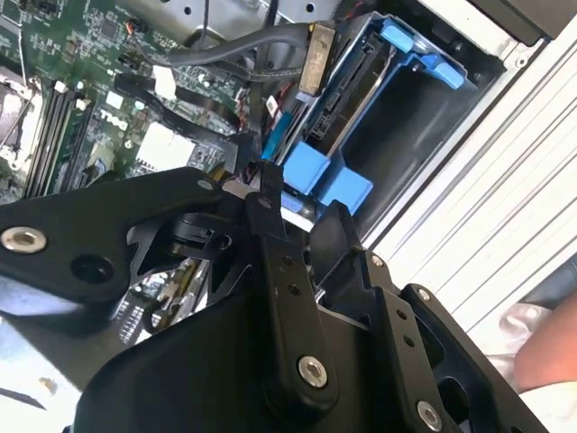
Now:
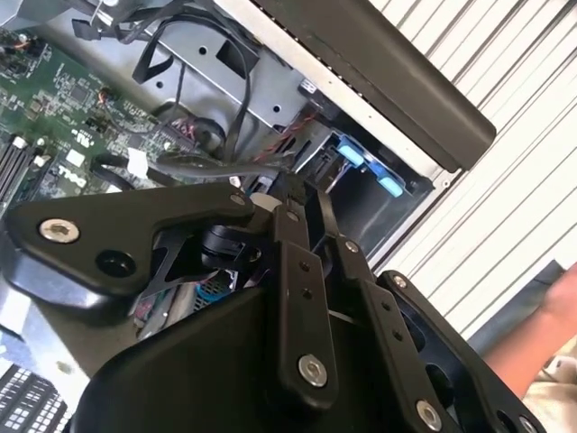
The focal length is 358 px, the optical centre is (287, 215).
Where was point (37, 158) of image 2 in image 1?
[78, 101]
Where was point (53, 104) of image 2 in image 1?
[86, 44]
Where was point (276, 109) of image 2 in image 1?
[309, 8]
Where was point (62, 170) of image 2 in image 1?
[104, 114]
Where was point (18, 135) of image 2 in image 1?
[59, 80]
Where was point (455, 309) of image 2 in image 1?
[531, 244]
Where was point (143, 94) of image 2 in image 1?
[173, 25]
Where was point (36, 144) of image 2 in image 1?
[77, 89]
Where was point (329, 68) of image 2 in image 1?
out of view
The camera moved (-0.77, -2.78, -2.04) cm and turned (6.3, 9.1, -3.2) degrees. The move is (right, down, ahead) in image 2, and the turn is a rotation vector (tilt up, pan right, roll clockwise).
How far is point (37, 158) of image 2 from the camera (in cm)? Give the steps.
Same point in image 1: (78, 101)
Lens distortion: small
Corrected for the turn = (78, 101) rotated by (-6.3, -9.1, 3.2) degrees = (8, 119)
Disparity in y = 119 - 158 = -39 px
Pixels from centre = 119 - 215 = -96 px
Depth = (focal length × move down - pixels from centre × move ahead) / disparity = (358 × (-2.78) - (-96) × (-2.04)) / (-39) = (-995.24 - 195.84) / (-39) = -1191.08 / (-39) = 30.5 cm
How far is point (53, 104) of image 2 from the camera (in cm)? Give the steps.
Same point in image 1: (86, 44)
Lens distortion: small
Corrected for the turn = (86, 44) rotated by (-6.3, -9.1, 3.2) degrees = (26, 62)
Disparity in y = 62 - 104 = -42 px
Pixels from centre = 62 - 215 = -153 px
Depth = (focal length × move down - pixels from centre × move ahead) / disparity = (358 × (-2.78) - (-153) × (-2.04)) / (-42) = (-995.24 - 312.12) / (-42) = -1307.36 / (-42) = 31.1 cm
